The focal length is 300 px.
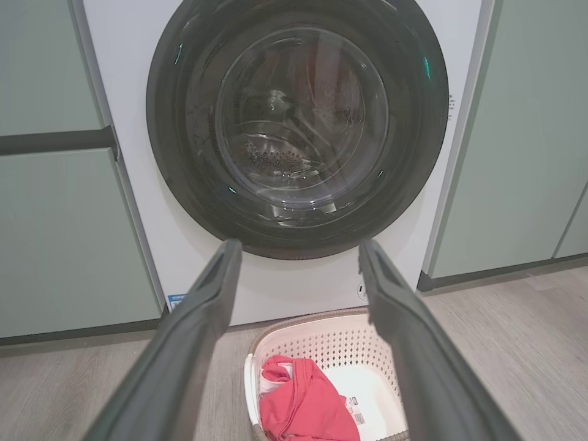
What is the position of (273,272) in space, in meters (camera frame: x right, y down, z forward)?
(-0.044, 0.112, 0.665)

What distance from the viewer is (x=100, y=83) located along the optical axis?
44.2 centimetres

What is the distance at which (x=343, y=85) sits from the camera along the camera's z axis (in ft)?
1.657

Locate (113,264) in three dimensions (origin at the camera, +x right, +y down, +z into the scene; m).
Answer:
(-0.348, 0.084, 0.599)

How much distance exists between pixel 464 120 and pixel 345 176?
258 mm

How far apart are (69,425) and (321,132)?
733 millimetres

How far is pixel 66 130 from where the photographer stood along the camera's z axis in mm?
463

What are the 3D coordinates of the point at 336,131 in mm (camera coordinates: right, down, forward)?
(78, -164, 548)

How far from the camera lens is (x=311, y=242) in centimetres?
58.8

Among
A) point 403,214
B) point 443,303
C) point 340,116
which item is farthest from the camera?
point 443,303

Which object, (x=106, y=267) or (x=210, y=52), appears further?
(x=106, y=267)

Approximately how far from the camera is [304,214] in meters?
0.583

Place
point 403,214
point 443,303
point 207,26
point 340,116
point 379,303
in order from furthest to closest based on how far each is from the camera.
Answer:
point 443,303
point 403,214
point 340,116
point 207,26
point 379,303

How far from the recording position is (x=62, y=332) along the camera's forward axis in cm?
70.2

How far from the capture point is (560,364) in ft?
2.076

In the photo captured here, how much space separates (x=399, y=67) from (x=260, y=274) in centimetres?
47.6

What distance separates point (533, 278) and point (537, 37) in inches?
27.98

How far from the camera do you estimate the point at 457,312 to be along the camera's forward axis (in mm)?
782

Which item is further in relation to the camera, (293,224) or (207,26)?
(293,224)

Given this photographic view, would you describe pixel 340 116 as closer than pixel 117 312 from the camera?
Yes

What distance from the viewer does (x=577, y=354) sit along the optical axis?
0.652 meters

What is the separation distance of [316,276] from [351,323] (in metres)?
0.135

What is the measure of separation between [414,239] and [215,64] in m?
0.538
